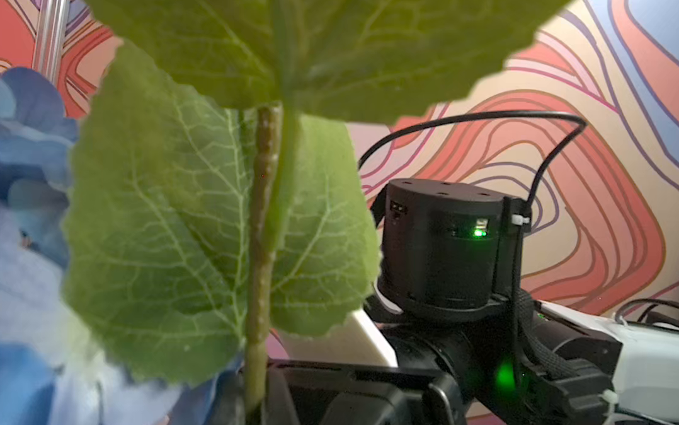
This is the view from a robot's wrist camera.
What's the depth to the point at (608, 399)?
270 mm
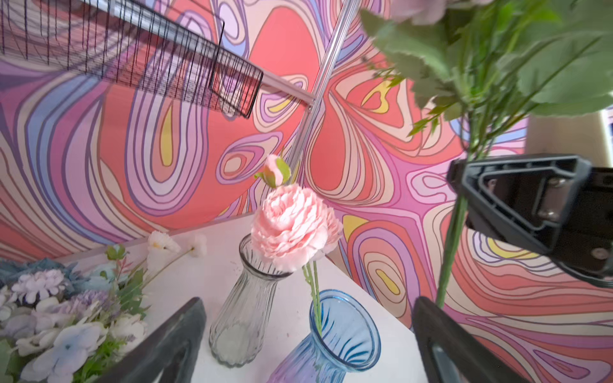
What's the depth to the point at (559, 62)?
134 mm
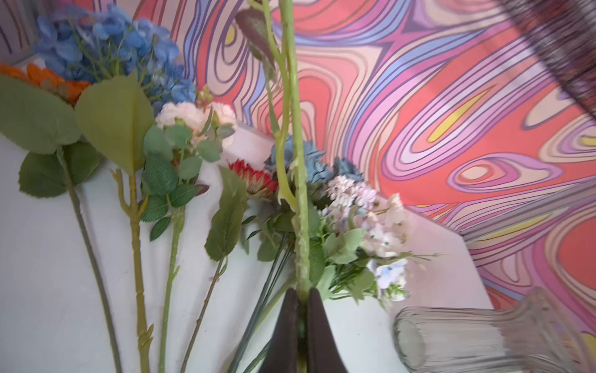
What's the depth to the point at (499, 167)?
557 mm
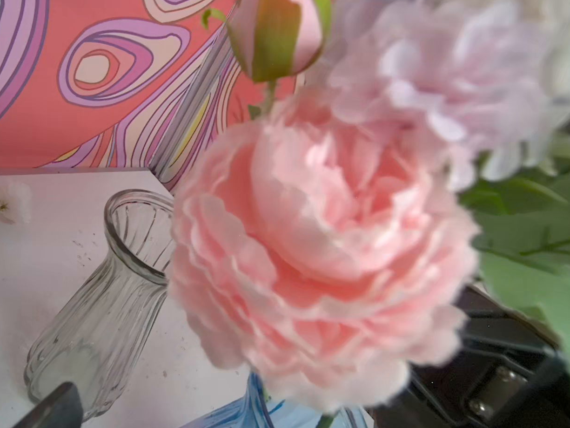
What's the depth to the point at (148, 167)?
785 mm
